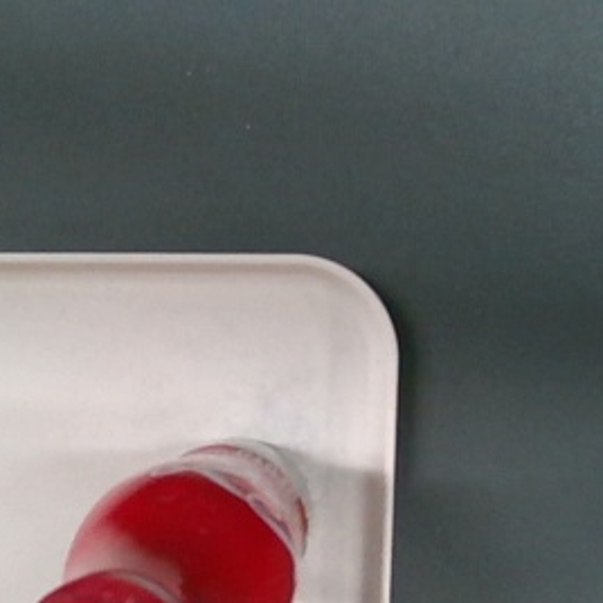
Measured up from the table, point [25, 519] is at 0 millimeters.
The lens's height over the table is 303 millimeters.
